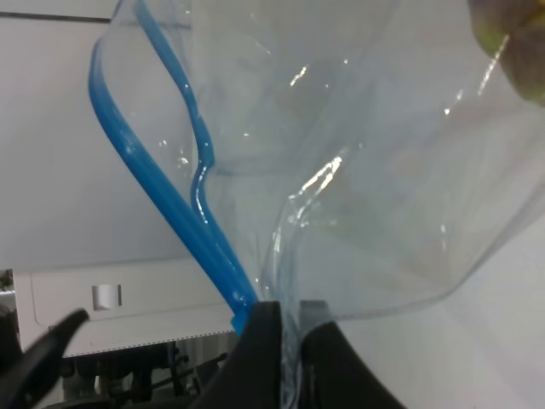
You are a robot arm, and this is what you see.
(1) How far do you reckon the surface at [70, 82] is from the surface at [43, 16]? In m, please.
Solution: 0.067 m
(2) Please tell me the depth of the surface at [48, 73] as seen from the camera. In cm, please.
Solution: 53.6 cm
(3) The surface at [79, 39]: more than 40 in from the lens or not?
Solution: no
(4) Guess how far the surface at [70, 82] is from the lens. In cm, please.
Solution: 54.6 cm
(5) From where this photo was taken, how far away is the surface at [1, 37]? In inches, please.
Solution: 20.0 in
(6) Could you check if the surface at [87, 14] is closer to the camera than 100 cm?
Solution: yes
